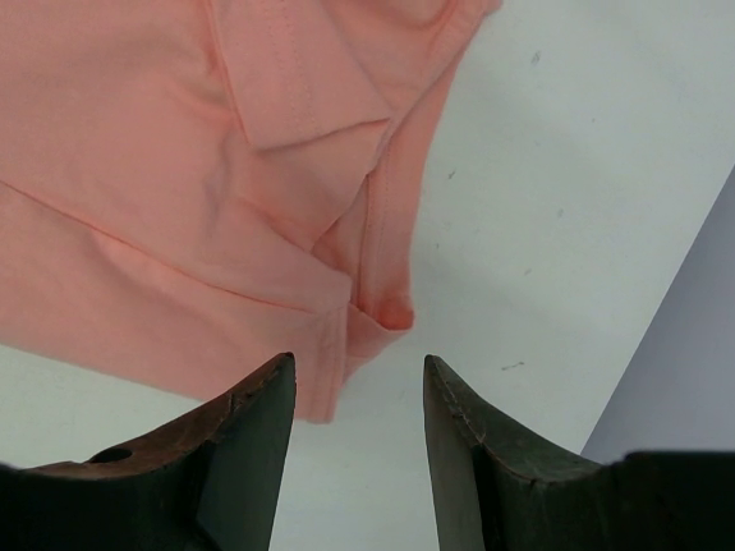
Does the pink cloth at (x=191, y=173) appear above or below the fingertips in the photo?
Above.

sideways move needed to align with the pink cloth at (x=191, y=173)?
Left by 6.4 centimetres.

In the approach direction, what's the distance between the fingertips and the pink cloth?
7.4 centimetres.

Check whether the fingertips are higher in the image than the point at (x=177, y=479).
Yes.

